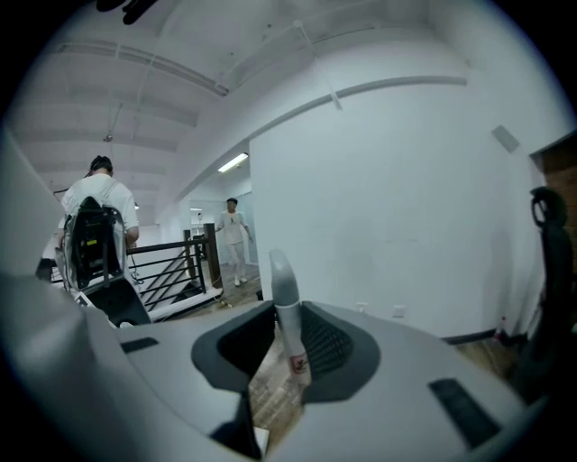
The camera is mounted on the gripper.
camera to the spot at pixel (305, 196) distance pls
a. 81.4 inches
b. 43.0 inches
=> b
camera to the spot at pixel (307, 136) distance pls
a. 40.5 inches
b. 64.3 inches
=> a
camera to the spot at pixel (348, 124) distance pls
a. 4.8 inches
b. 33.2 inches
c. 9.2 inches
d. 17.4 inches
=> b
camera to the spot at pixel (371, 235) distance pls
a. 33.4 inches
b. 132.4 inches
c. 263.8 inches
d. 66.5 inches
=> a
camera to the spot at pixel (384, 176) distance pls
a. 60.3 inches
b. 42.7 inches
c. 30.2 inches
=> c
